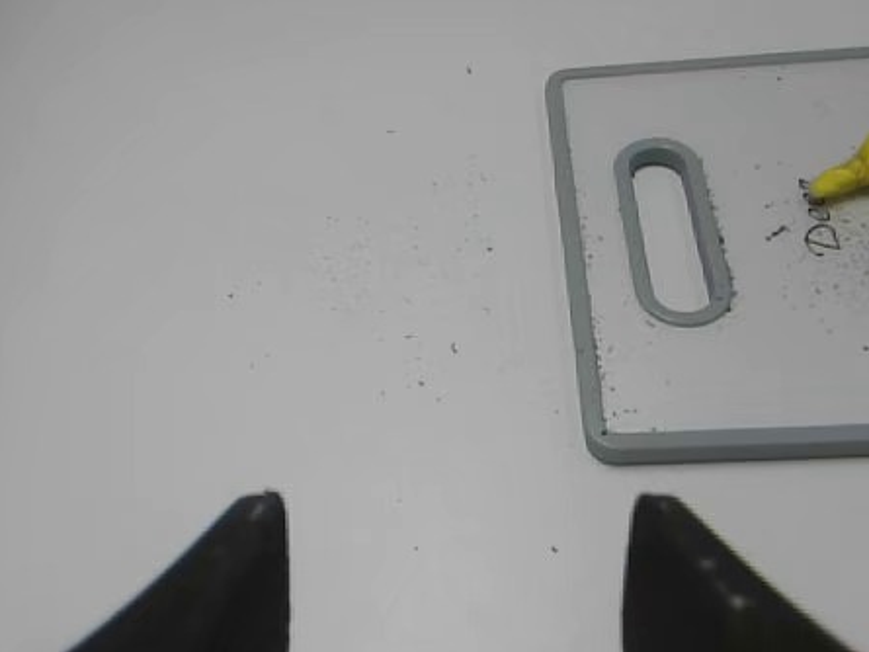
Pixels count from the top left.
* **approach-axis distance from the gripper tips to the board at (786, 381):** 24 cm.
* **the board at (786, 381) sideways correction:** Right by 13 cm.
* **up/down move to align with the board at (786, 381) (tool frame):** Down by 8 cm.
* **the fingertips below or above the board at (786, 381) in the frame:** Below.
